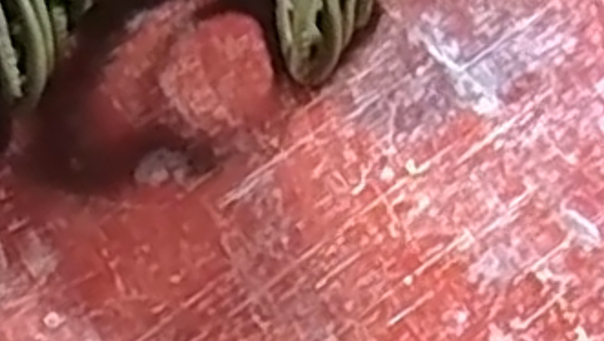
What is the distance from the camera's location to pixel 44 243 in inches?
7.14

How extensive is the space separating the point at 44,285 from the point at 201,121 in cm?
3.5

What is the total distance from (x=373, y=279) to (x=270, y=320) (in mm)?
16

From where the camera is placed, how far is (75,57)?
193mm

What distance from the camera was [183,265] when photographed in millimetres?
178

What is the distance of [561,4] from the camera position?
188 mm

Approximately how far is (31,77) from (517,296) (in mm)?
78

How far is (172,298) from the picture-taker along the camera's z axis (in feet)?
0.58

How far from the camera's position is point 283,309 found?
0.17 meters

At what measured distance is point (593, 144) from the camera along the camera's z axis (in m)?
0.18

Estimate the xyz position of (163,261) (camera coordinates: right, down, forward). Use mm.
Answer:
(-21, 14, 178)

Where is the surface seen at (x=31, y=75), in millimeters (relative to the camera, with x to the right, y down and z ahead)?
(-40, -14, 175)

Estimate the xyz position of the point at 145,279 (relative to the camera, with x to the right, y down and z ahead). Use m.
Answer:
(-0.023, 0.016, 0.177)

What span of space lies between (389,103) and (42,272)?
0.06 m

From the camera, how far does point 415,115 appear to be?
0.602 feet

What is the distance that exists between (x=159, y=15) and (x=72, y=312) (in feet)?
0.17

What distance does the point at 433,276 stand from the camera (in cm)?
17.4

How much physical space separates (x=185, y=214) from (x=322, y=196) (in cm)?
2.1
